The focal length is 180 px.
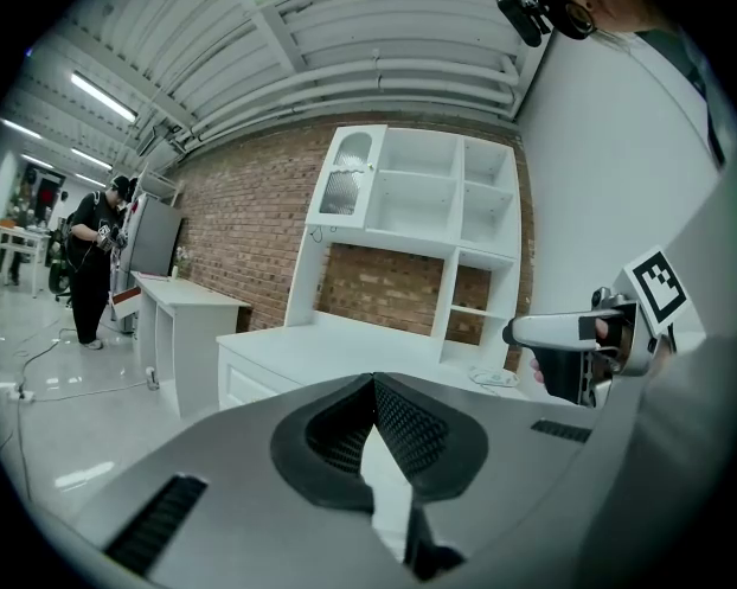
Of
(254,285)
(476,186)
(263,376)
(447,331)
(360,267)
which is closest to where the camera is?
(263,376)

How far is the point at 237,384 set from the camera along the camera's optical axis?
445mm

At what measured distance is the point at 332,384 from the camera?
0.309ft

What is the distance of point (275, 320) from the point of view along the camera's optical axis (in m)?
1.154

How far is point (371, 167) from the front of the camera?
746 mm

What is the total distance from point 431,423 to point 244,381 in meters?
0.583

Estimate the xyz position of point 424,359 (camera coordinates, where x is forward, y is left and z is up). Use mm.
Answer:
(719, -238, -278)

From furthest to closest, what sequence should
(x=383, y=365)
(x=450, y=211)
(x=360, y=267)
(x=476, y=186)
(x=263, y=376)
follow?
(x=360, y=267) > (x=450, y=211) > (x=476, y=186) > (x=383, y=365) > (x=263, y=376)

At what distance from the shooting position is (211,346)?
2.914ft

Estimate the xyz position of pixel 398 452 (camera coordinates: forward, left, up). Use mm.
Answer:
(78, -16, -85)

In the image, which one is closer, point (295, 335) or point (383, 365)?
point (383, 365)

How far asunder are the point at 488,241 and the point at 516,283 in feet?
1.167

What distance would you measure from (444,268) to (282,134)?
1920 millimetres

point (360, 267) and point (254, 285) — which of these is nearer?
point (360, 267)

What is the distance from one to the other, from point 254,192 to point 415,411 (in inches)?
72.00

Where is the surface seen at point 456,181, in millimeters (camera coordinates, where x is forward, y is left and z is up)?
(700, -412, 523)

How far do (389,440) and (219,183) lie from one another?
2415mm

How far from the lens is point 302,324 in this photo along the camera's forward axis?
93.2cm

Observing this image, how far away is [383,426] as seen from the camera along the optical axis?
0.094 m

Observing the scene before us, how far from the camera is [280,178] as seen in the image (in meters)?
1.228

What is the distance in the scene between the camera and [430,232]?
94.1 centimetres

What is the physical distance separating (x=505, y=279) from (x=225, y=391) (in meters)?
1.190

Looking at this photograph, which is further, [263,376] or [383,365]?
[383,365]
